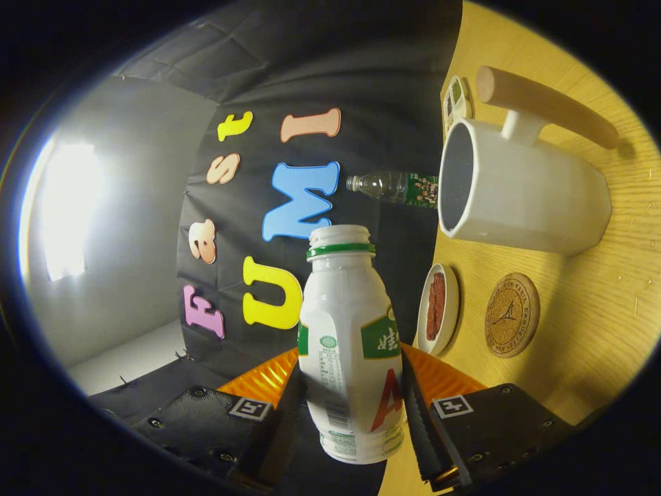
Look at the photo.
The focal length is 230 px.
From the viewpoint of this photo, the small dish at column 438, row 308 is 0.37 m away.
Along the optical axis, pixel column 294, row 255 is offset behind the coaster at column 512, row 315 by 0.67 m.
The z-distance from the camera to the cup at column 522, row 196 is 0.08 m.
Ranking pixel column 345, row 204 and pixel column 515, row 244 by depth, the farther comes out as pixel column 345, row 204.
